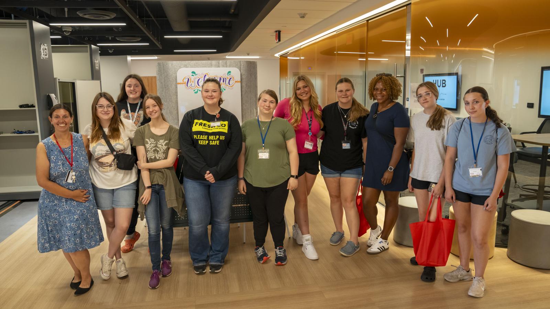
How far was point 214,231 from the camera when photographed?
333cm

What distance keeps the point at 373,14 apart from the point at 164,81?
298 cm

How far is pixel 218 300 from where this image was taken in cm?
288

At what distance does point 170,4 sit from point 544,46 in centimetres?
682

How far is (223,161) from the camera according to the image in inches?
119

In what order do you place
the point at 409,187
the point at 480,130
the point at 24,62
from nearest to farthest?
the point at 480,130 < the point at 409,187 < the point at 24,62

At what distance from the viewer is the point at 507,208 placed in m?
4.32

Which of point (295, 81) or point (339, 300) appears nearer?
point (339, 300)

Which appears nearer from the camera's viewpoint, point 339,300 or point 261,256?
point 339,300

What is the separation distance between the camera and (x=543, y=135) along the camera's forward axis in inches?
141

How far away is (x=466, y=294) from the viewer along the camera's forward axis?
294 cm

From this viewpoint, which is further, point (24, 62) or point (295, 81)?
point (24, 62)

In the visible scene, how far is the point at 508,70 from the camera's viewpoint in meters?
3.68

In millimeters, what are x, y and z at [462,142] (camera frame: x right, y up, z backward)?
(1407, 86, -2838)

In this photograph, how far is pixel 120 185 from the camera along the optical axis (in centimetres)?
298

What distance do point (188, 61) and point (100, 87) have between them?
16.2ft

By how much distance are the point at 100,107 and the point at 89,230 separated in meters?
0.94

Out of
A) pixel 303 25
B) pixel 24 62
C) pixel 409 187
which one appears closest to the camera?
pixel 409 187

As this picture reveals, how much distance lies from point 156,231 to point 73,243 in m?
0.61

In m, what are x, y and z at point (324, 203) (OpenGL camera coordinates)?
(0.71, -0.71, -5.47)

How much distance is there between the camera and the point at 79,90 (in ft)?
25.6

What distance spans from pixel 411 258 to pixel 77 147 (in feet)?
9.81

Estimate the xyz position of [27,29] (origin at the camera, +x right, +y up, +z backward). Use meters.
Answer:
(-3.63, 1.84, -5.57)
